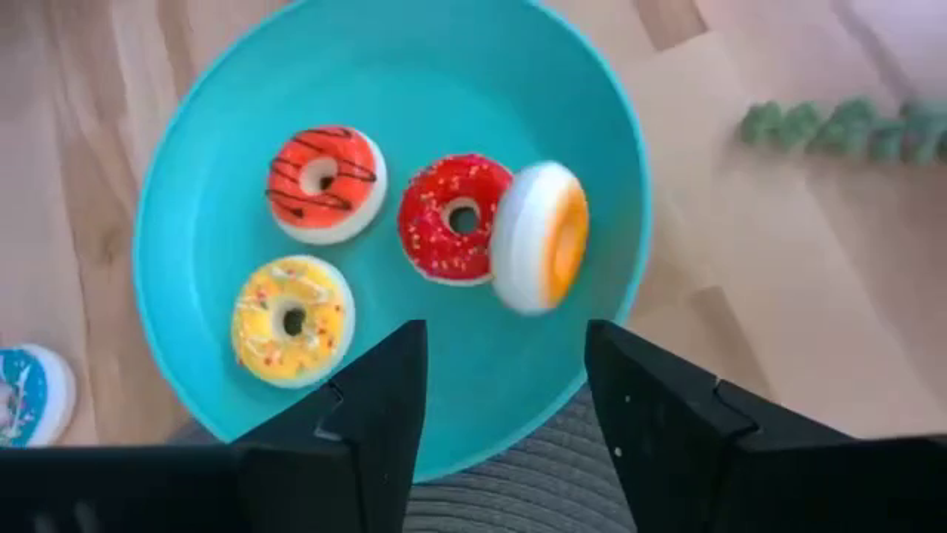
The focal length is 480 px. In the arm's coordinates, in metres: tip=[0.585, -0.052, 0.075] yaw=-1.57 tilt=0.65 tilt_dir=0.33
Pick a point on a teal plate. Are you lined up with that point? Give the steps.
Teal plate: at (207, 89)
Where the gripper would land, going straight down: (542, 360)
Offset right in the image ~ -0.135 m
Offset up in the image ~ 0.112 m
Image right, in the arm's axes = (cos(yaw), sin(yaw)) = (cos(-1.57), sin(-1.57)) = (0.001, -1.000)
Image up, in the arm's axes = (-sin(yaw), cos(yaw)) = (1.000, 0.001)
Move = offset right * image right + offset up * image up = -0.135 * (0.001, -1.000) + 0.112 * (1.000, 0.001) = (0.112, 0.135) m
Goal = tip + move = (0.585, -0.052) + (0.112, 0.135) = (0.697, 0.083) m
Distance to move = sqrt(0.112**2 + 0.135**2) = 0.175 m
Lined up (within 0.02 m)? 0.175 >= 0.02, so no
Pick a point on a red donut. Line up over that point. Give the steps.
Red donut: at (450, 218)
Where the gripper would land, going straight down: (542, 360)
Offset right in the image ~ -0.032 m
Offset up in the image ~ 0.052 m
Image right, in the arm's axes = (cos(yaw), sin(yaw)) = (cos(-1.57), sin(-1.57)) = (0.001, -1.000)
Image up, in the arm's axes = (-sin(yaw), cos(yaw)) = (1.000, 0.001)
Move = offset right * image right + offset up * image up = -0.032 * (0.001, -1.000) + 0.052 * (1.000, 0.001) = (0.052, 0.032) m
Goal = tip + move = (0.585, -0.052) + (0.052, 0.032) = (0.637, -0.020) m
Distance to move = sqrt(0.052**2 + 0.032**2) = 0.061 m
Lined up already (within 0.02 m)? 0.061 >= 0.02, so no
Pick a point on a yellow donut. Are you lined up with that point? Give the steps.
Yellow donut: at (290, 320)
Where the gripper would land, going straight down: (542, 360)
Offset right in the image ~ -0.095 m
Offset up in the image ~ 0.015 m
Image right, in the arm's axes = (cos(yaw), sin(yaw)) = (cos(-1.57), sin(-1.57)) = (0.001, -1.000)
Image up, in the arm's axes = (-sin(yaw), cos(yaw)) = (1.000, 0.001)
Move = offset right * image right + offset up * image up = -0.095 * (0.001, -1.000) + 0.015 * (1.000, 0.001) = (0.015, 0.095) m
Goal = tip + move = (0.585, -0.052) + (0.015, 0.095) = (0.600, 0.043) m
Distance to move = sqrt(0.015**2 + 0.095**2) = 0.096 m
Lined up (within 0.02 m)? 0.096 >= 0.02, so no
